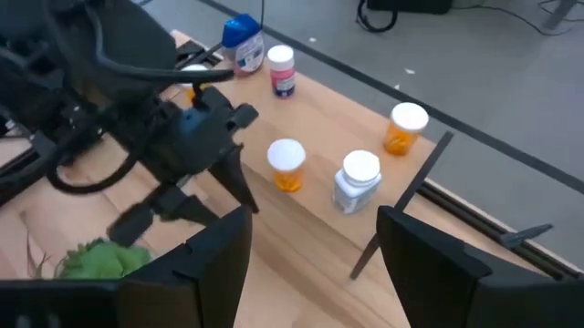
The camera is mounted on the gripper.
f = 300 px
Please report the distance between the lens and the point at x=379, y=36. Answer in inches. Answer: 82.8 inches
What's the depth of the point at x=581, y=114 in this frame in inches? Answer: 64.8 inches
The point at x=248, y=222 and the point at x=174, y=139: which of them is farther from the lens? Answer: the point at x=174, y=139
